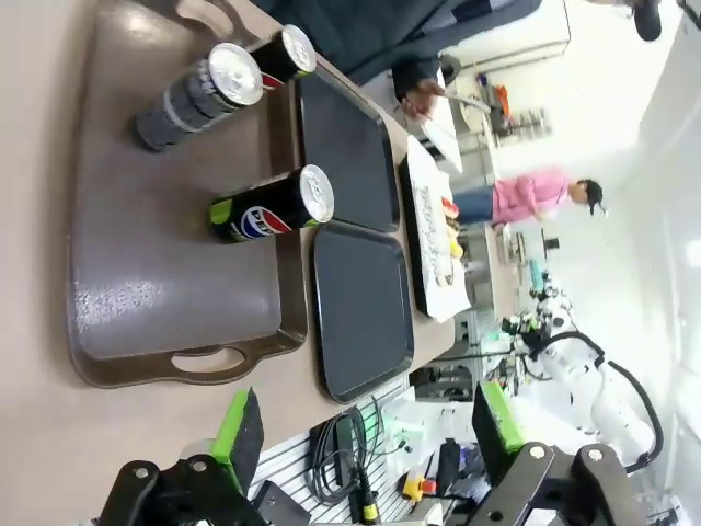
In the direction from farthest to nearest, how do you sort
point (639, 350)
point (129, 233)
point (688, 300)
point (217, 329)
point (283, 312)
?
point (639, 350), point (688, 300), point (283, 312), point (217, 329), point (129, 233)

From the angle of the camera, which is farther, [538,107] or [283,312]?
[538,107]

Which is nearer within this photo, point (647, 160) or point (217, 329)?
point (217, 329)

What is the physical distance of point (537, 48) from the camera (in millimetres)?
3291

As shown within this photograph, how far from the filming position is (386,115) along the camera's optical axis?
865mm

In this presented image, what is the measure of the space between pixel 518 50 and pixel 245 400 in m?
4.453

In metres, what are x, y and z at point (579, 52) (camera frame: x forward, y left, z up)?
(3.060, -2.226, 2.324)

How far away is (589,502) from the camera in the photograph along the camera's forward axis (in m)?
0.075

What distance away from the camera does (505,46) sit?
134.68 inches

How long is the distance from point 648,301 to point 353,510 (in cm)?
402.5

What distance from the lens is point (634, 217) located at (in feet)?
11.500

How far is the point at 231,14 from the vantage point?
1.222 feet

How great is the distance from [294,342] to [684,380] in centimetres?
410.7

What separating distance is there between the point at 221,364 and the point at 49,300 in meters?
0.178

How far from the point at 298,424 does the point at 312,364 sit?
0.082 m

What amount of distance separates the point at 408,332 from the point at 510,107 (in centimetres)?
401.1

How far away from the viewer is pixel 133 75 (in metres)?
0.286

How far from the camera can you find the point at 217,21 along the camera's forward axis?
38.2cm

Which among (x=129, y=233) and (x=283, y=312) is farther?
(x=283, y=312)

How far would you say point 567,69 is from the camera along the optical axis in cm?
327.6

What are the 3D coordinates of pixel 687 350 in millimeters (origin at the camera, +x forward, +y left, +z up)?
(2814, -3142, -636)

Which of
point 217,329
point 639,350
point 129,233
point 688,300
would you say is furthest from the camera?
point 639,350

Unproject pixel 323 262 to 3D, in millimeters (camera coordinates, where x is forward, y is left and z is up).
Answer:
(553, 49, 30)
